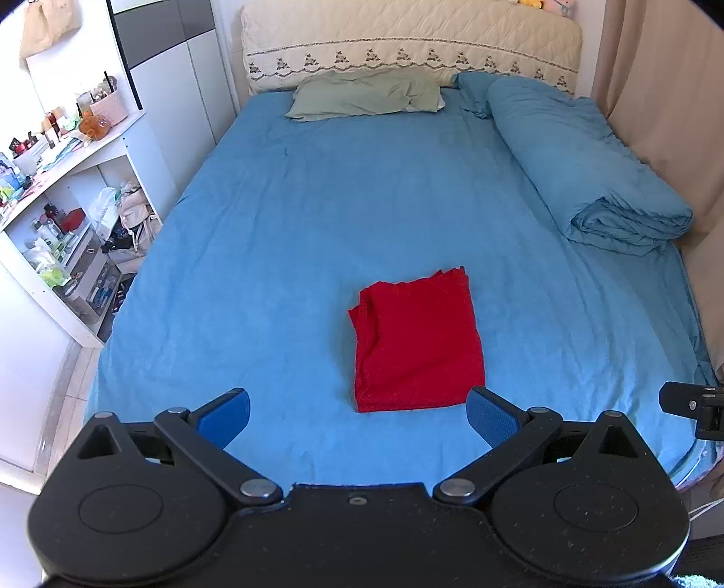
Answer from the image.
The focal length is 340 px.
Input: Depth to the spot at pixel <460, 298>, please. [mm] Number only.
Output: 647
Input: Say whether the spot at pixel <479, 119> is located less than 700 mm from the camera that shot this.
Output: Nope
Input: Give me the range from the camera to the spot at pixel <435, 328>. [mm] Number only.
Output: 613
